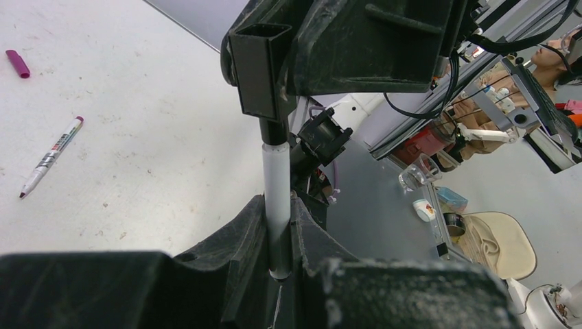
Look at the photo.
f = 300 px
The straight-line distance between the loose magenta cap seen at (17, 63) and the pale grey-white pen seen at (276, 178) is 483 millimeters.
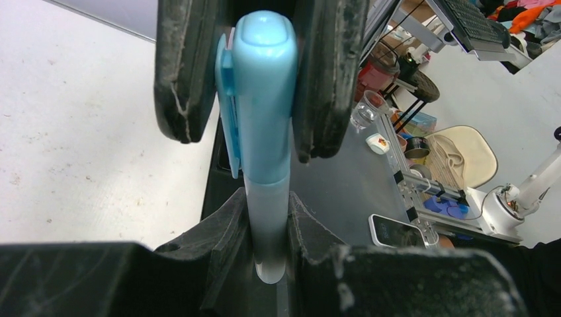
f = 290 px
The straight-line distance between the point at (49, 163) and the light-blue pen cap seen at (264, 92) is 485 millimeters.
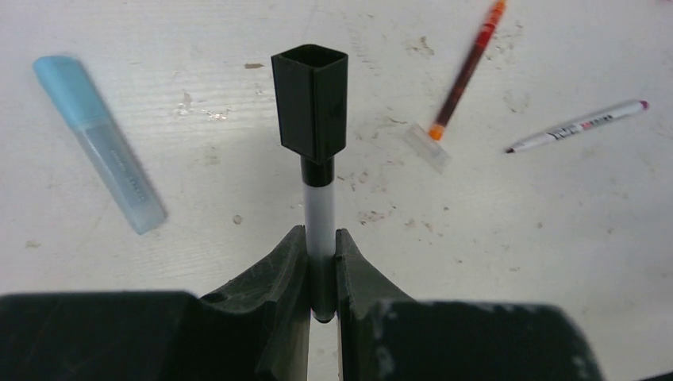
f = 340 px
The straight-line distance between the point at (240, 159) and the black square-section sleeve seen at (312, 98) is 185 millimeters.
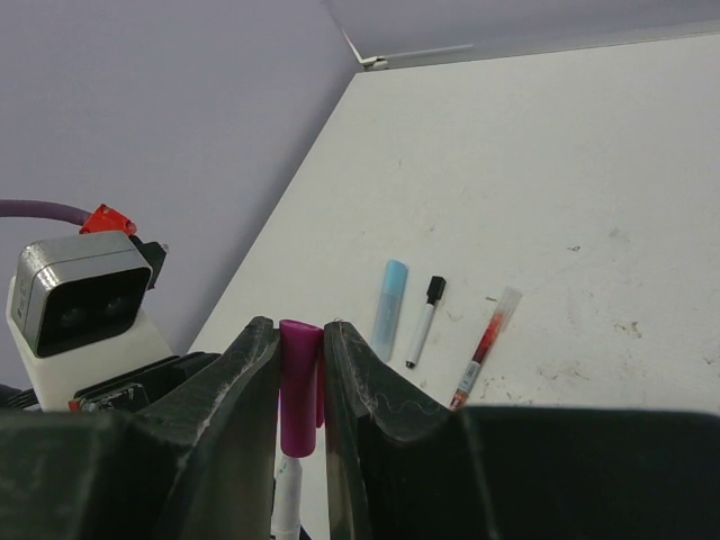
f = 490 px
The straight-line distance between the point at (531, 89) and the magenta cap seen at (300, 387) is 615 millimeters.
